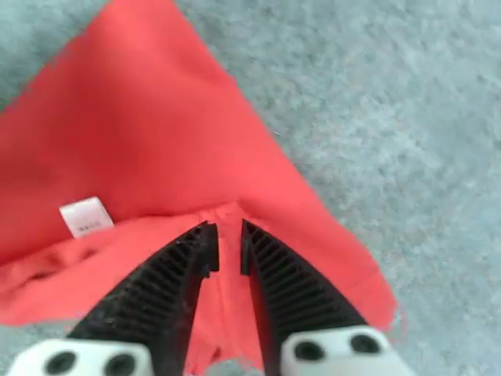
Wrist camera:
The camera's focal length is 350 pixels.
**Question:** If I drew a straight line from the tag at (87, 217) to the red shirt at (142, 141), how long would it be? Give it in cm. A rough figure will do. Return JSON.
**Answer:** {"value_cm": 4}

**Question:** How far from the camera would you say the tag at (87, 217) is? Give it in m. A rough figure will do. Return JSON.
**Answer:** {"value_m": 0.16}

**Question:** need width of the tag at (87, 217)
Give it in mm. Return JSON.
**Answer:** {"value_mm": 19}

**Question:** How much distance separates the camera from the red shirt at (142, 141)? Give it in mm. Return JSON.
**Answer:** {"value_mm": 148}

